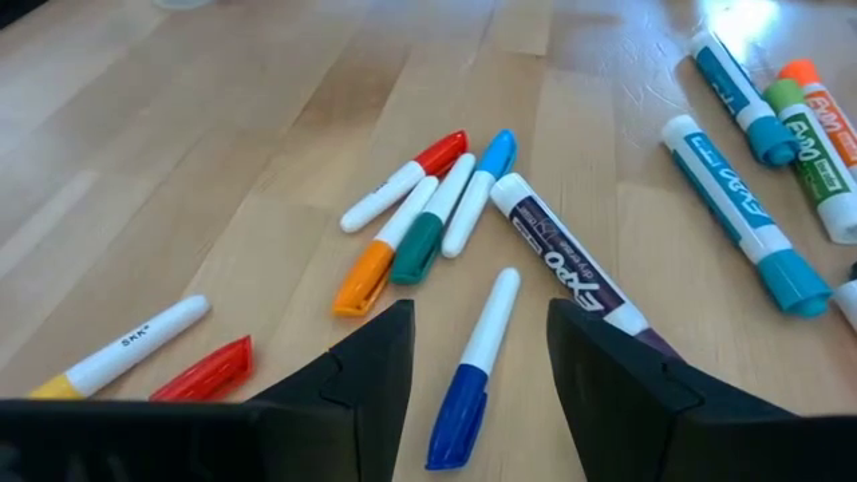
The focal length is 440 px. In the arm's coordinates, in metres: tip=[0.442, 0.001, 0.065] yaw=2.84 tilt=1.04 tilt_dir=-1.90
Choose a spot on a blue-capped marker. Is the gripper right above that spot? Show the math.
Blue-capped marker: pixel (472, 354)
Where the gripper would land: (452, 401)
Offset right in the image ≈ 0.008 m
Offset up in the image ≈ 0.018 m
Image right, in the arm's axes = (cos(yaw), sin(yaw)) = (cos(2.84), sin(2.84)) = (-0.955, 0.297)
Image up, in the arm's axes = (-sin(yaw), cos(yaw)) = (-0.297, -0.955)
Move = offset right × image right + offset up × image up = 0.008 × (-0.955, 0.297) + 0.018 × (-0.297, -0.955) = (-0.013, -0.015) m
Target = tip + move = (0.442, 0.001) + (-0.013, -0.015) = (0.429, -0.014) m
Length of the move = √((-0.013)² + (-0.015)²) = 0.01985 m
Lined up (within 0.02 m)? 0.01985 < 0.02, so yes
